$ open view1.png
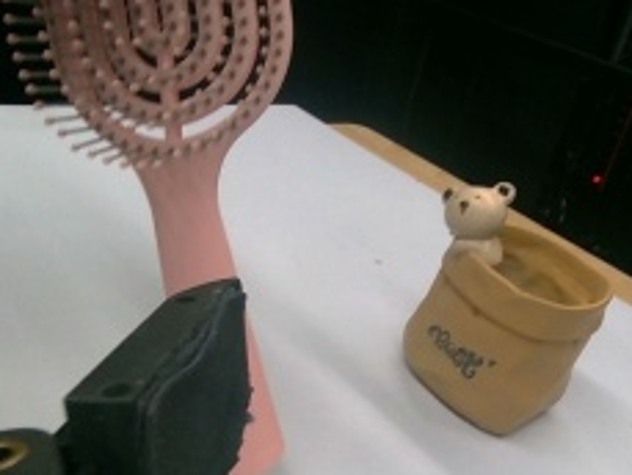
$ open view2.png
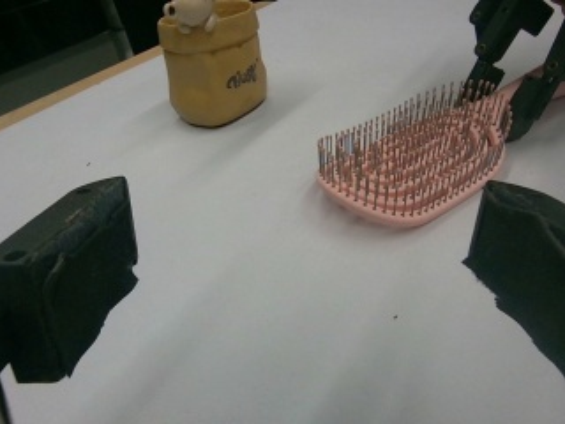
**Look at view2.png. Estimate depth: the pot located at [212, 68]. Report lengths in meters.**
Roughly 0.281 m from the viewpoint.

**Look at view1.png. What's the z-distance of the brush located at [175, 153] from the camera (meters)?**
Around 0.193 m.

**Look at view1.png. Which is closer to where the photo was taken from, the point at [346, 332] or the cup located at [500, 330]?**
Looks like the cup located at [500, 330].

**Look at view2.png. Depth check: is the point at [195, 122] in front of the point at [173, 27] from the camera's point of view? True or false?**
false

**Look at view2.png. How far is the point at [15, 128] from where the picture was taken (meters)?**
Close to 0.363 m.

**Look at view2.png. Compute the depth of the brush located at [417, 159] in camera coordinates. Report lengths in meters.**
It's about 0.230 m away.

